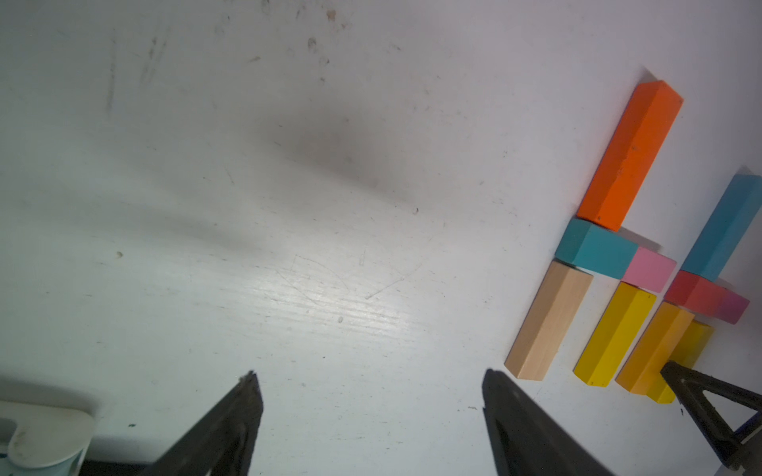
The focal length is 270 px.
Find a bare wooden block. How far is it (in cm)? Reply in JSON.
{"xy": [564, 285], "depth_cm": 19.0}
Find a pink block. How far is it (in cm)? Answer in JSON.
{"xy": [649, 271], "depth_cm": 21.4}
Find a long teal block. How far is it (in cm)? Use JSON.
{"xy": [591, 248], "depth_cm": 18.5}
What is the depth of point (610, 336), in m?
0.229
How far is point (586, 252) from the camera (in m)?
0.185
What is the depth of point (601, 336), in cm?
23.3
